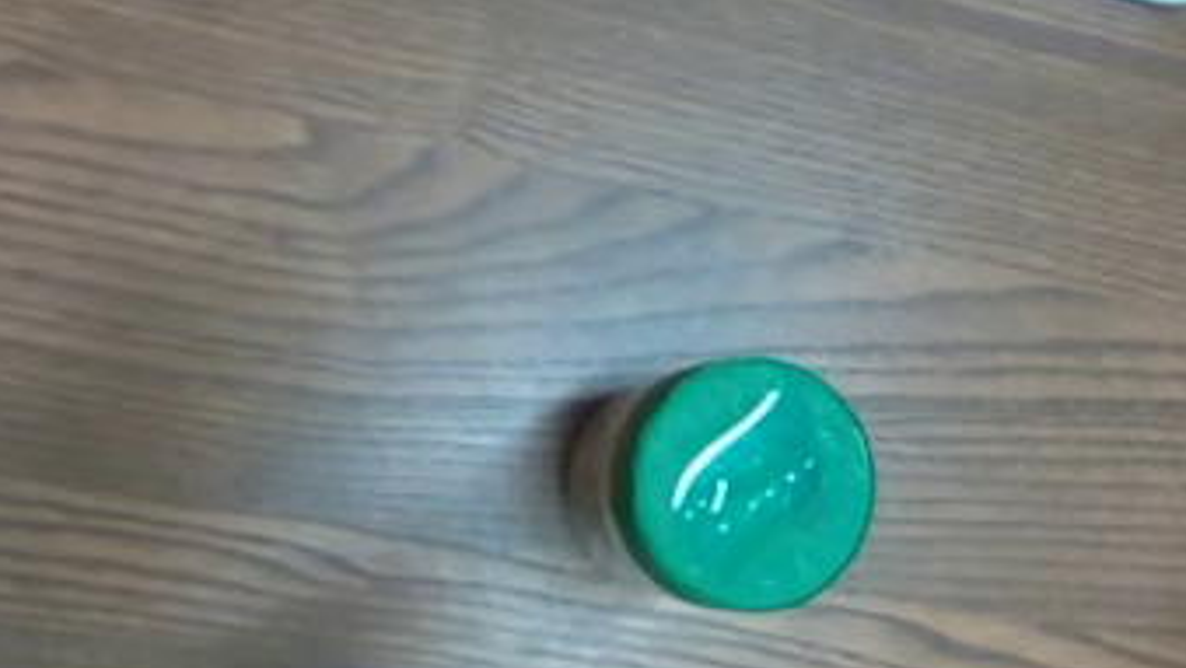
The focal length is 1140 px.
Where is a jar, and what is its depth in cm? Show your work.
Location: (718, 470)
Edge pixels: (722, 361), (722, 606)
Size in the image = 606 - 361 = 245 px
Real size ≈ 6.1 cm
Distance from the camera = focal length · real size / size in the image = 1140 · 6.1 / 245 = 28.4 cm
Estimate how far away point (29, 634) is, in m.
0.327
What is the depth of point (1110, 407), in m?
0.407
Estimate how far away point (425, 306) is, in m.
0.355
